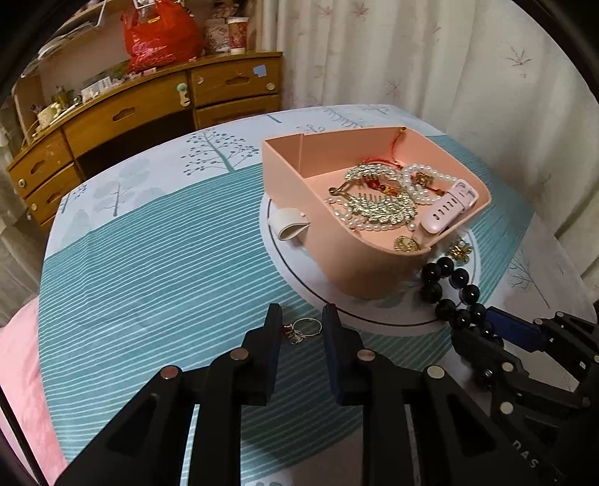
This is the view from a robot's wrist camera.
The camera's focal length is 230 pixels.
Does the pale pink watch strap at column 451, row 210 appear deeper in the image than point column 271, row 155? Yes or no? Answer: No.
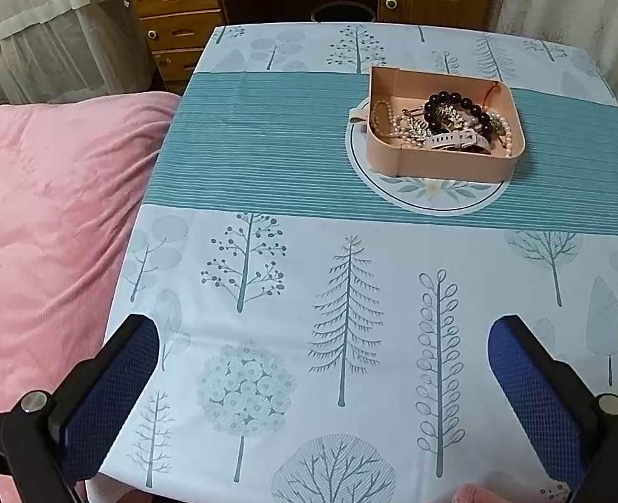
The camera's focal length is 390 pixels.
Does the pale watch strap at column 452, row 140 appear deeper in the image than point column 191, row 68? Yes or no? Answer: No.
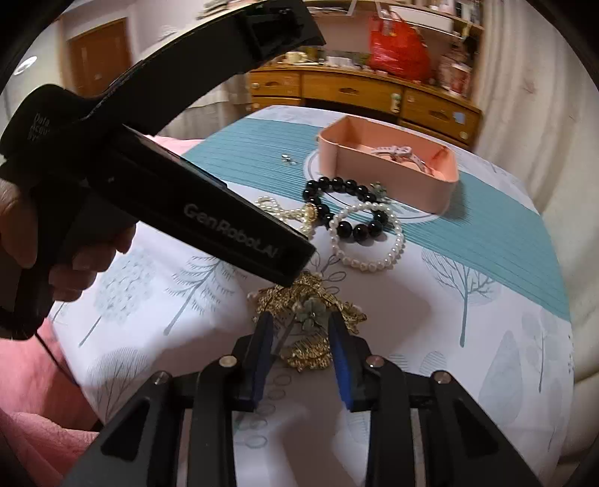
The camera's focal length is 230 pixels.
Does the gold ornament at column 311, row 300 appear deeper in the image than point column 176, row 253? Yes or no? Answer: No.
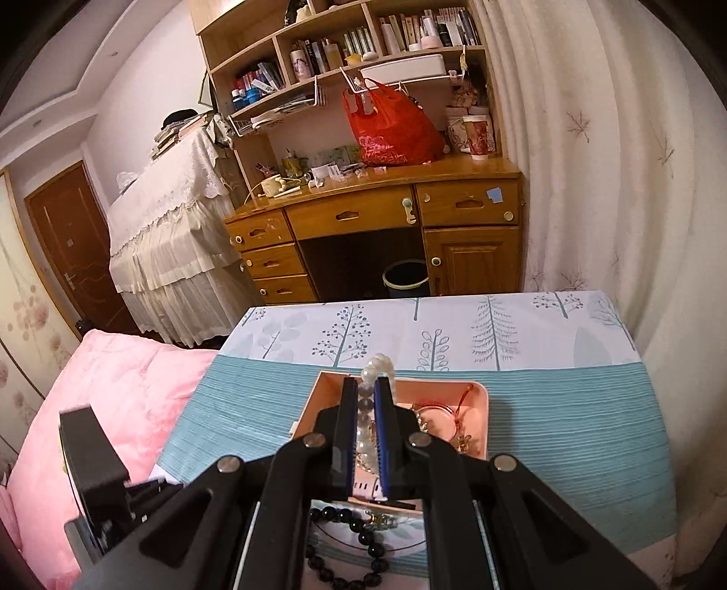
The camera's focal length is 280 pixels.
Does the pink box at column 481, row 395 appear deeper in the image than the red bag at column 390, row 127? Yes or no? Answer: No.
